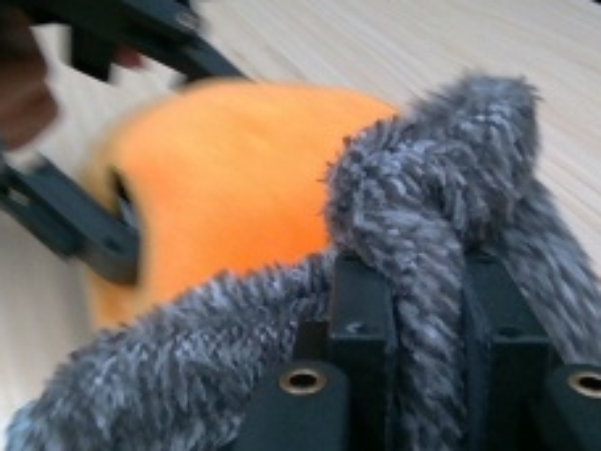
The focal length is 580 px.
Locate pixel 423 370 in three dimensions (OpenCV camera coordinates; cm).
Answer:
(1.8, 2.1, 8.0)

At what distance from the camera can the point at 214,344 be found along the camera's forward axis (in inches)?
3.70

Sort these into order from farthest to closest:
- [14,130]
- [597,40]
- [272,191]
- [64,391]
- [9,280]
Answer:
[597,40]
[9,280]
[14,130]
[272,191]
[64,391]

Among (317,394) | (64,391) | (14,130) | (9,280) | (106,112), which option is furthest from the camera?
(106,112)

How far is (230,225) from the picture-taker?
0.142 m

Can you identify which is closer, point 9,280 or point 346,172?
point 346,172

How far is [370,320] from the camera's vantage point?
0.076 metres

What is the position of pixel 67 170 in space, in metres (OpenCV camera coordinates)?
(-0.126, -0.030, 0.325)

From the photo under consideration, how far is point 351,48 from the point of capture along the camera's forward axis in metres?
0.444

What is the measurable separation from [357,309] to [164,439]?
0.037 metres

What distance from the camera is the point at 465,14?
0.498 meters

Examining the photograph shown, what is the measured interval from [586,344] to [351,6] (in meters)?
0.471

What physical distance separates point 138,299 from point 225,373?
0.231 feet

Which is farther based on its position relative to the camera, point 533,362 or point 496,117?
point 496,117

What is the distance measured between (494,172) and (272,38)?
393 mm

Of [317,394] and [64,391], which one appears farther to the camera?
[64,391]

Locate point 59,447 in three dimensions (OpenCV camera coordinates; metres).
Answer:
(-0.035, 0.032, 0.086)

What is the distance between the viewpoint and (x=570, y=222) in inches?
11.05

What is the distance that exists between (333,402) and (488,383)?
0.068ft

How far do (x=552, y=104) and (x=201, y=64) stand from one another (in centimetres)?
27.8

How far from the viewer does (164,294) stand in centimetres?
14.7

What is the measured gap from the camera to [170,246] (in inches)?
5.92

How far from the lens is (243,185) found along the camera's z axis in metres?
0.148
